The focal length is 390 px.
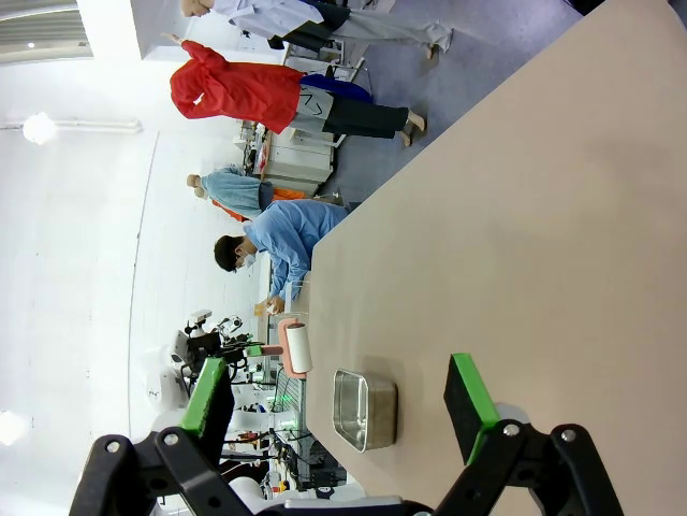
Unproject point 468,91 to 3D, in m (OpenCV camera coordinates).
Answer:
(0.659, -0.921, 1.872)

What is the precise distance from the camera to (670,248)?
0.208 metres

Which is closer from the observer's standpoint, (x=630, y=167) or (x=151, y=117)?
(x=630, y=167)

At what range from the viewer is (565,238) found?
0.314 m

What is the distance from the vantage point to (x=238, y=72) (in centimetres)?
181.2

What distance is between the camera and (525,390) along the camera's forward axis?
0.339 metres

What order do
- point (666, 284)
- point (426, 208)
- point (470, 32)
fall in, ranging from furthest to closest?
point (470, 32) > point (426, 208) > point (666, 284)

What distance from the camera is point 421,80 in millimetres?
2405

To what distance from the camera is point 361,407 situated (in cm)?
72.9

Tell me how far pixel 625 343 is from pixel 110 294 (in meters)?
4.269

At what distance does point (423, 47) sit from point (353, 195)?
1.505 m

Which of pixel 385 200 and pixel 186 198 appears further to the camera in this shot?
pixel 186 198

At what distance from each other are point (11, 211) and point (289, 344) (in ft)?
14.394

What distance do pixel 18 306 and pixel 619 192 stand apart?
471.1cm

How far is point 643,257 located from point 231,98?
1956 millimetres

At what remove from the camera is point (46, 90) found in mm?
2917

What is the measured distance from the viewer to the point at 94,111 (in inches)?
135.13

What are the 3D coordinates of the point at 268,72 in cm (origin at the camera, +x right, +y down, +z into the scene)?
(-40.3, -101.9, 187.5)

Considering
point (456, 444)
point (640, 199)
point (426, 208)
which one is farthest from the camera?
point (426, 208)

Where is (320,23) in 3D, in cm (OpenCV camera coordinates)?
(-11.9, -117.7, 165.0)

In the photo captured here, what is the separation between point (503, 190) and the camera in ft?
1.326

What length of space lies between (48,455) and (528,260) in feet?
15.585

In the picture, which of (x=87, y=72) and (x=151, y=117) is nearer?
(x=87, y=72)
